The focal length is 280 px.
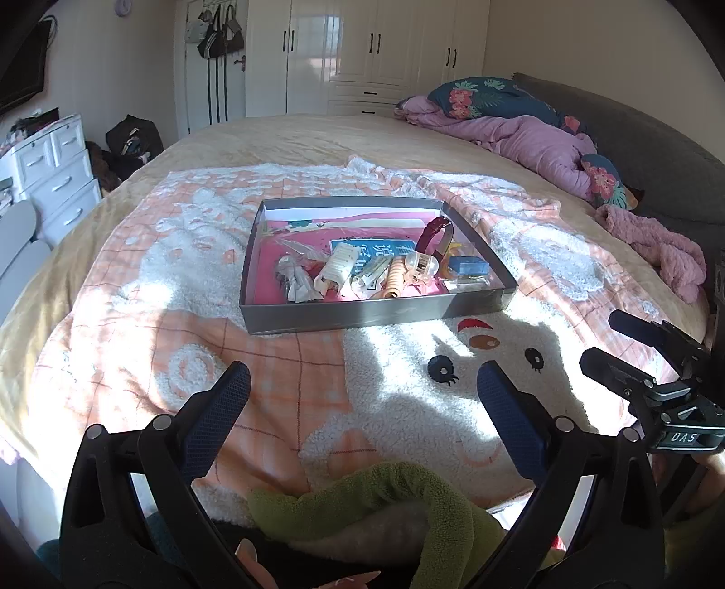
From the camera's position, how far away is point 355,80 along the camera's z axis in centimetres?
209.4

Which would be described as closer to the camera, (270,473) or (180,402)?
(270,473)

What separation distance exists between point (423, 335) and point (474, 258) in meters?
0.120

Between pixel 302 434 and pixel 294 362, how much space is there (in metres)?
0.067

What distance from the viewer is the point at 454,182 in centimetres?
62.1

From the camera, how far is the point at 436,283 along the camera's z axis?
1.083 ft

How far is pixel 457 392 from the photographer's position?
0.222 meters

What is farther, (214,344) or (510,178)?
(510,178)

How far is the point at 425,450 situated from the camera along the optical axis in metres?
0.182

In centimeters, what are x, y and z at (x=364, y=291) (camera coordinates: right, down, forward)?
(0.2, 0.2, 29.0)

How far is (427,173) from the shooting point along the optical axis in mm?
648

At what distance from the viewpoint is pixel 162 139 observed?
2.091 m

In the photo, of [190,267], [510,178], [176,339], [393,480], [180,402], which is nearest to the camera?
[393,480]

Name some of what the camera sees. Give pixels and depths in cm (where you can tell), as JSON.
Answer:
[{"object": "shallow grey tray", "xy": [362, 312], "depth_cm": 25.3}, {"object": "dark red watch", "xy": [436, 236]}, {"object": "fleece blanket", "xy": [135, 281], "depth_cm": 28.6}]

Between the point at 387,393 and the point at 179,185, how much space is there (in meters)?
0.615

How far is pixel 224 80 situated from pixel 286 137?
98.48 inches

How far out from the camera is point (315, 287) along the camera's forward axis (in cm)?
26.5

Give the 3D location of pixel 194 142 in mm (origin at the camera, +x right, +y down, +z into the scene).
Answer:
(-694, -605, 884)
